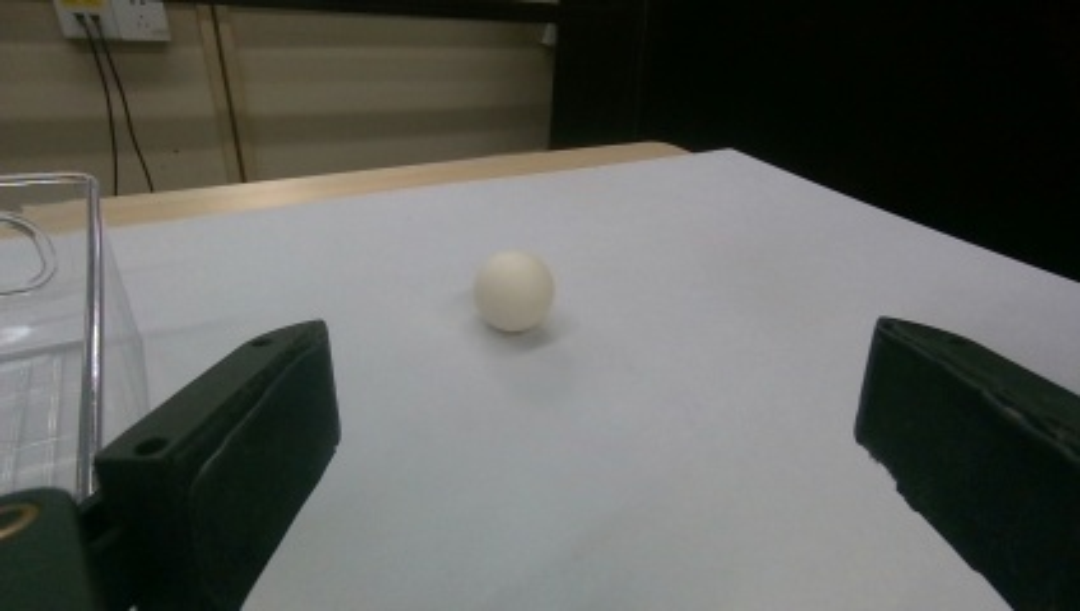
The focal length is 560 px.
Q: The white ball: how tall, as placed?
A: 3.7 centimeters.
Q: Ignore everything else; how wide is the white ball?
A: 3.8 centimeters.
